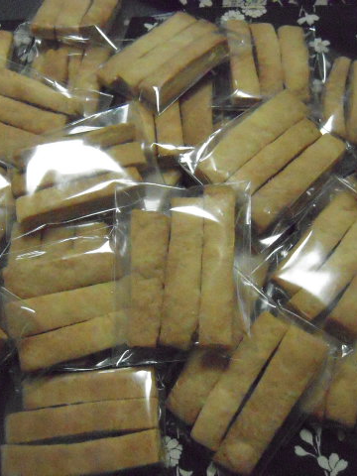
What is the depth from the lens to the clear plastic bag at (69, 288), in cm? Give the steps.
Opposite edges: (58, 226), (57, 365)
True size parallel to the image plane ≈ 11.2 cm
Size in the image = sqrt((58 - 57)^2 + (365 - 226)^2) = 139 px
Focal length ≈ 510 px
Distance from the camera = focal length * true size / size in the image = 510 * 11.2 / 139 = 41.1 cm
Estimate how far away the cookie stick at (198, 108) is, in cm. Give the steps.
Opposite edges: (196, 85), (196, 145)
True size parallel to the image plane ≈ 6.0 cm
Size in the image = 145 - 85 = 60 px
Distance from the camera = focal length * true size / size in the image = 510 * 6.0 / 60 = 51.0 cm
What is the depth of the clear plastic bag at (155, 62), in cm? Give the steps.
Opposite edges: (121, 94), (216, 25)
True size parallel to the image plane ≈ 11.8 cm
Size in the image = sqrt((216 - 121)^2 + (94 - 25)^2) = 117 px
Distance from the camera = focal length * true size / size in the image = 510 * 11.8 / 117 = 51.4 cm
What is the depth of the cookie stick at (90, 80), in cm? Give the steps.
Opposite edges: (99, 46), (84, 113)
True size parallel to the image plane ≈ 7.3 cm
Size in the image = sqrt((99 - 84)^2 + (113 - 46)^2) = 69 px
Distance from the camera = focal length * true size / size in the image = 510 * 7.3 / 69 = 54.0 cm
